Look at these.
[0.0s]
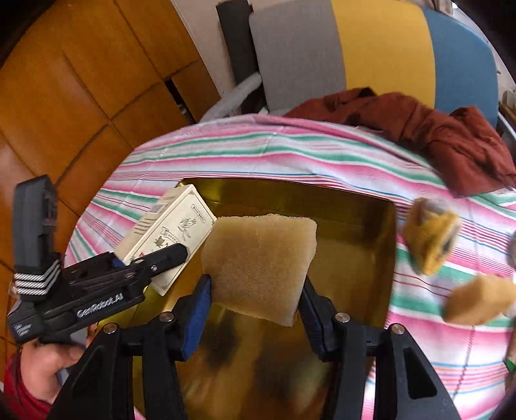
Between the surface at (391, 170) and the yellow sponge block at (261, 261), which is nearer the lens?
The yellow sponge block at (261, 261).
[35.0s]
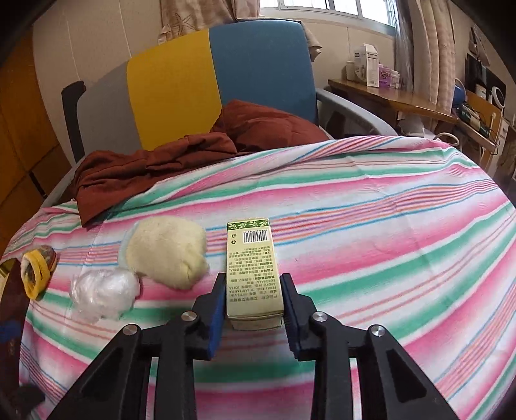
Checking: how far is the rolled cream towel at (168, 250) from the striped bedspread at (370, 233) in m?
0.167m.
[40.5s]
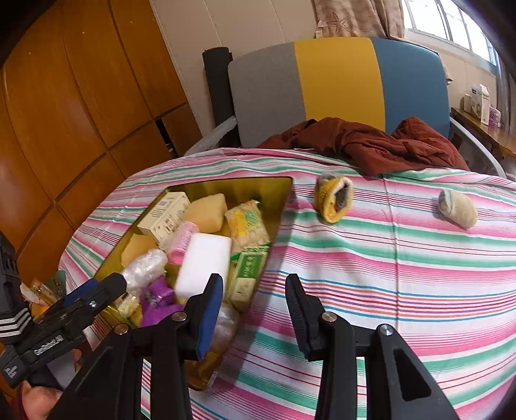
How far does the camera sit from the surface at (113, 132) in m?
0.781m.
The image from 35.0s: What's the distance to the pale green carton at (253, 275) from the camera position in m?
0.109m.
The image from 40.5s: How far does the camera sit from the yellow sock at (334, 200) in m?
0.244m.
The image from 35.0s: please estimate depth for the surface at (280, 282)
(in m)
0.109m.
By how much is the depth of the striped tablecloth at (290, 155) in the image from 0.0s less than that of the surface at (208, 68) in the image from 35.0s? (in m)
0.272m.
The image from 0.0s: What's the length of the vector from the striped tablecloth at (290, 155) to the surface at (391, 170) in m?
0.155m.
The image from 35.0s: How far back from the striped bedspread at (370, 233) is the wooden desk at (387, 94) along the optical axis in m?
0.374m.
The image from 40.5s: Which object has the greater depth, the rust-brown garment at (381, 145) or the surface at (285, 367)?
The rust-brown garment at (381, 145).
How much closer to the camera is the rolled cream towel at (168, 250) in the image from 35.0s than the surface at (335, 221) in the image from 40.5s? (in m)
0.118m.
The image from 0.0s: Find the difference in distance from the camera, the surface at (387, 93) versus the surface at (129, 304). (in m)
0.139m.
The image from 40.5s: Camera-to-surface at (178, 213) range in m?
0.338m.
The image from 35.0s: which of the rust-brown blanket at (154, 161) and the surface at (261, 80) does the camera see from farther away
The surface at (261, 80).
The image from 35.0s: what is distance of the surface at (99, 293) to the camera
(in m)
0.113m.
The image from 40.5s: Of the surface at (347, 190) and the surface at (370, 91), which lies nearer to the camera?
The surface at (347, 190).
